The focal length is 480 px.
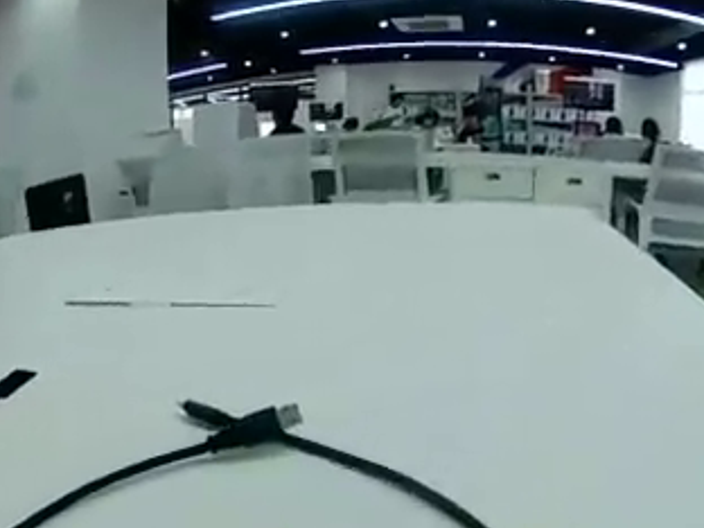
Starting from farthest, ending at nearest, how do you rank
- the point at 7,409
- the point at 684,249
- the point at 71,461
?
1. the point at 684,249
2. the point at 7,409
3. the point at 71,461

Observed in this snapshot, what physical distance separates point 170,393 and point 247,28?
6178mm

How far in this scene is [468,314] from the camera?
406 millimetres

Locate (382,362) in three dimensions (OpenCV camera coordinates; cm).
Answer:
(2.1, 6.9, 33.1)

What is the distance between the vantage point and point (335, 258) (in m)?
0.612

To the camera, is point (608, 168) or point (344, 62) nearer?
point (608, 168)

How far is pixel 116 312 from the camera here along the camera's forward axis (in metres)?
0.474

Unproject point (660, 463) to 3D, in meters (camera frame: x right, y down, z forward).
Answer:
(0.159, 0.100, 0.192)

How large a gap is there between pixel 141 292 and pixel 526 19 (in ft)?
19.821

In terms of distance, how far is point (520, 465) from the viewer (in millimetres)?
211

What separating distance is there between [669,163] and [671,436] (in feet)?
7.501

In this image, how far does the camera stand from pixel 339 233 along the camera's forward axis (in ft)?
2.503

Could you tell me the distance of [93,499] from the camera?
20.0cm

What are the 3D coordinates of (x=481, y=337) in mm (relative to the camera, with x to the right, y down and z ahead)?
(101, 57, 358)

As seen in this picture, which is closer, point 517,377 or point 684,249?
point 517,377

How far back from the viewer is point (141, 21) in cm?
293.6

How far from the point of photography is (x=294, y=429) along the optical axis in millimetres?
258

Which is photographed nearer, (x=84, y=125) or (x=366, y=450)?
(x=366, y=450)

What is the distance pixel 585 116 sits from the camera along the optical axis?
4.705 m

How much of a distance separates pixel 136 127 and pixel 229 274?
3046mm

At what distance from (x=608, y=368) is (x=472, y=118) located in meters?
5.639

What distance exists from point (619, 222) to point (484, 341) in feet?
7.876

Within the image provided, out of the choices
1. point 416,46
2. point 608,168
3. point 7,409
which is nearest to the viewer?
point 7,409
